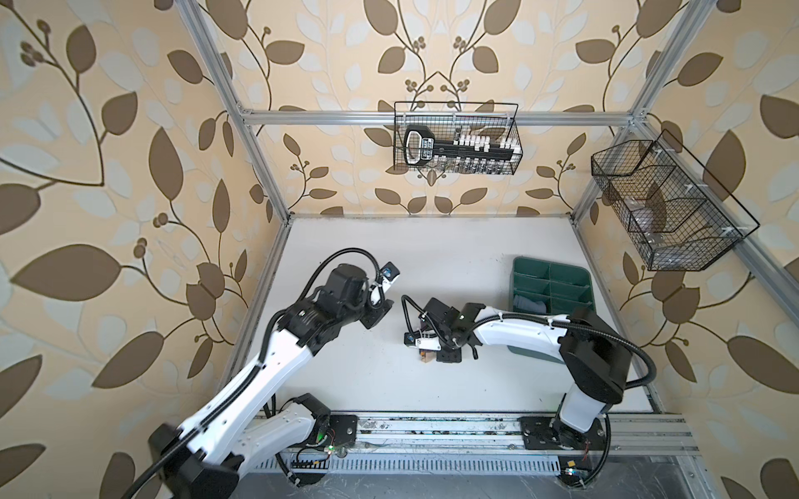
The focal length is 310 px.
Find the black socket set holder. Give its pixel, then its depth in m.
(465, 152), 0.843 m
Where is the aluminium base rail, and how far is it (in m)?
(645, 442), 0.748 m
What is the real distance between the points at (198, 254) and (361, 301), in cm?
48.0
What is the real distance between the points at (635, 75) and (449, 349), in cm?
90.2
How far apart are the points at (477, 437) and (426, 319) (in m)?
0.334
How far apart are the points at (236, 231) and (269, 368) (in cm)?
62.8
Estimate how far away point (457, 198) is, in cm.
119.7
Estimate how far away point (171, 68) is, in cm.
70.2
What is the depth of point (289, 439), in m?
0.580
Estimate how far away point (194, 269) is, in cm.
77.7
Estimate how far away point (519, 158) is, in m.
0.850
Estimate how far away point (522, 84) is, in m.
0.873
